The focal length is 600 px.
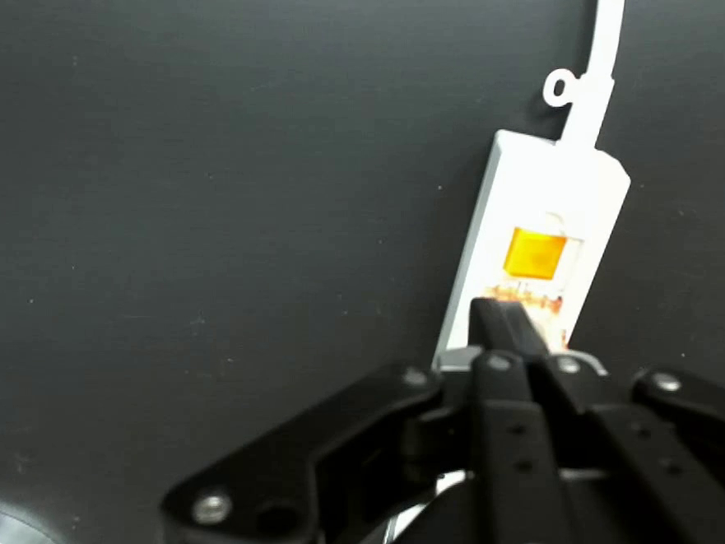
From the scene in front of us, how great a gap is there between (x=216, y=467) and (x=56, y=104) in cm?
24.2

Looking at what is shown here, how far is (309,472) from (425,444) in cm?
3.5

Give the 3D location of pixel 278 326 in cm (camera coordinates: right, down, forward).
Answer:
(-4.3, 2.8, 31.3)

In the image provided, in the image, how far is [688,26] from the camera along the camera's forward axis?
22.8 centimetres

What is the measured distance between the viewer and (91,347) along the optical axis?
33.5cm

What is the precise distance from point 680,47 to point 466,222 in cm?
11.0

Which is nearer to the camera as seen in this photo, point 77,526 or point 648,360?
point 648,360

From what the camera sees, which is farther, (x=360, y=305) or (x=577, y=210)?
(x=360, y=305)

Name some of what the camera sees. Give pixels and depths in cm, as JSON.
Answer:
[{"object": "long flat white power strip", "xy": [560, 180], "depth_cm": 22.3}]

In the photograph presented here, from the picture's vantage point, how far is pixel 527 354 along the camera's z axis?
13.6cm

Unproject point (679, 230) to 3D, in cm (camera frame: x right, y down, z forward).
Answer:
(14.0, -1.8, 26.1)

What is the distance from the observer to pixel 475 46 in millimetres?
243

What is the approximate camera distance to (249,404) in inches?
13.26

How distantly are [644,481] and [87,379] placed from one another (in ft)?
1.069

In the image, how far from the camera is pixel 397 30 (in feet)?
0.806

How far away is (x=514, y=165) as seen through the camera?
0.732 ft

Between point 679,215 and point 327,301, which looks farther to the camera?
point 327,301

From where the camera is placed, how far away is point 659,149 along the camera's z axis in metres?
0.248
